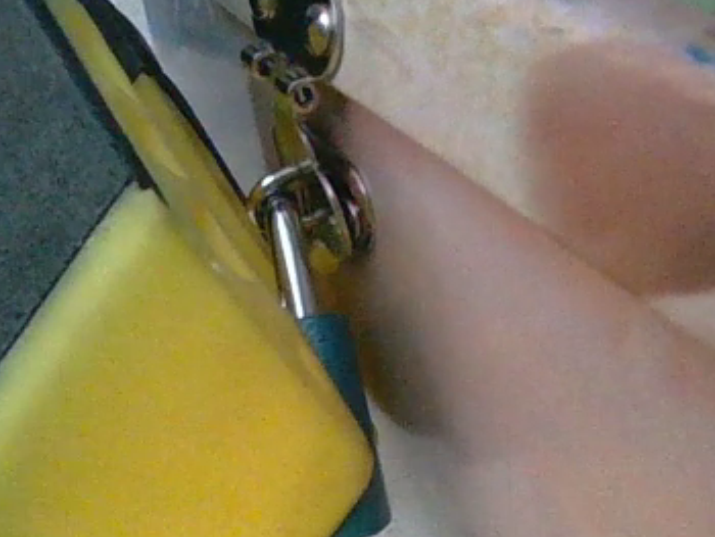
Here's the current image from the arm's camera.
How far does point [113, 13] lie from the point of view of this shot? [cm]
11.6 cm

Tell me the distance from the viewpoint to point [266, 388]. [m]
0.075 m

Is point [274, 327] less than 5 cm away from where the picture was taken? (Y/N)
N

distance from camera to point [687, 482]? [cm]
6.1 cm

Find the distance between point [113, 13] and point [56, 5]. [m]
0.041 m

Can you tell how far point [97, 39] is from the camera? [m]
0.087 m

